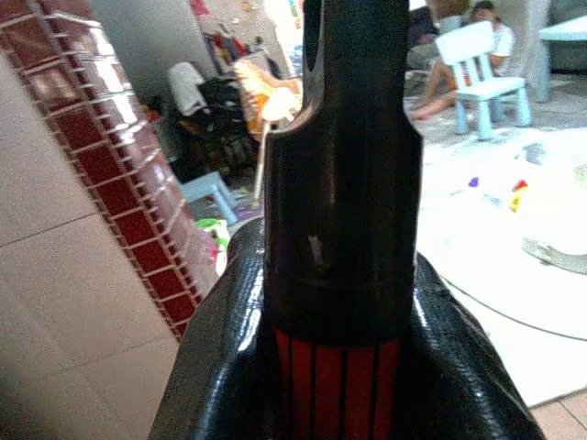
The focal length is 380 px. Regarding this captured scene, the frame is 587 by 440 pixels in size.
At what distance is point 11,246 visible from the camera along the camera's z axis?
0.52m

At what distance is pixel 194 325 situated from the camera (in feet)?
0.20

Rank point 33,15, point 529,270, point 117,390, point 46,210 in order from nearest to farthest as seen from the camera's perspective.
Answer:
point 33,15
point 46,210
point 117,390
point 529,270

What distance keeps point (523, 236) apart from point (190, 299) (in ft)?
3.76

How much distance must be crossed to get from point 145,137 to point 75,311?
301 millimetres

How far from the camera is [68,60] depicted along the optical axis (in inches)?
17.52

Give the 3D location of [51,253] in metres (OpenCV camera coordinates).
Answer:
(-0.358, 0.054, 0.536)

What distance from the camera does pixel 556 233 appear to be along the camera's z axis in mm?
1176

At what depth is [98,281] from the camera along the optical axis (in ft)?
1.85

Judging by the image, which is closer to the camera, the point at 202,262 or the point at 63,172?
the point at 63,172

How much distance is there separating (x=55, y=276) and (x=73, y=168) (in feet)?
0.58

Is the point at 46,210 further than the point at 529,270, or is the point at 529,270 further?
the point at 529,270

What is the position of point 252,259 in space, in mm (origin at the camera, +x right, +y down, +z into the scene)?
(-8, 8, 70)

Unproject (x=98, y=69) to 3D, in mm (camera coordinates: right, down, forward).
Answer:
(-271, -202, 503)

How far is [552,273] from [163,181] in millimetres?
1140

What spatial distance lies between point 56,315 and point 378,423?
66.5 cm

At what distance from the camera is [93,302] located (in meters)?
0.58

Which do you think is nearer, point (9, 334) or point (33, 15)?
point (33, 15)

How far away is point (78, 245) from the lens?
53.5 cm

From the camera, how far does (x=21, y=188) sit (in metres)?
0.49

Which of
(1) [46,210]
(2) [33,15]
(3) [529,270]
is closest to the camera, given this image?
(2) [33,15]

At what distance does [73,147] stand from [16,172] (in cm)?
8.3

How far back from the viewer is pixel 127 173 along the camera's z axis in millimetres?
511
